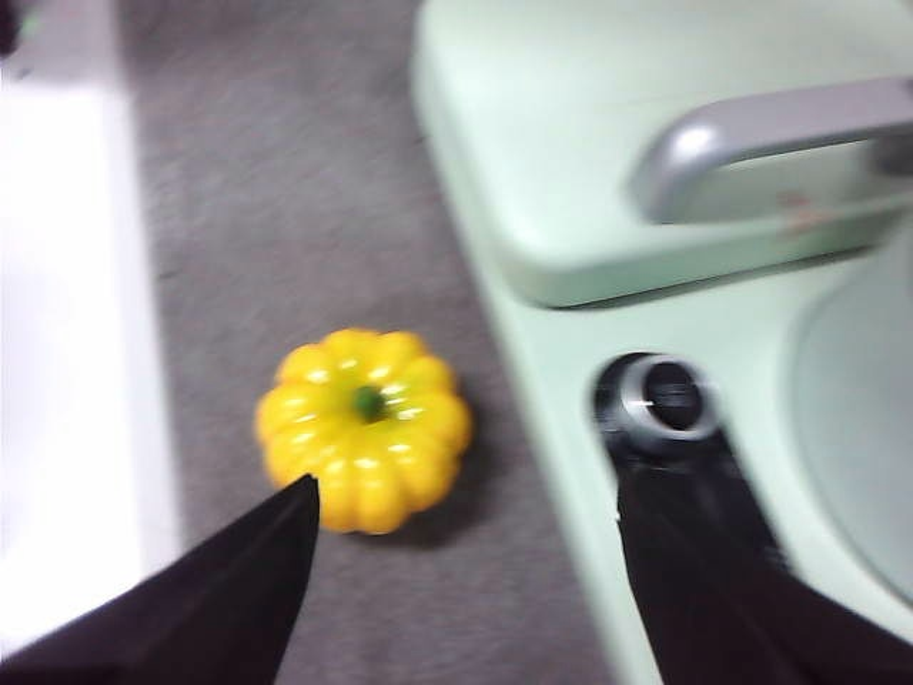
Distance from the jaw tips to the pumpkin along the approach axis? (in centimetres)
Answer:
10.7
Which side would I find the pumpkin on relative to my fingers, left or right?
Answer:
left
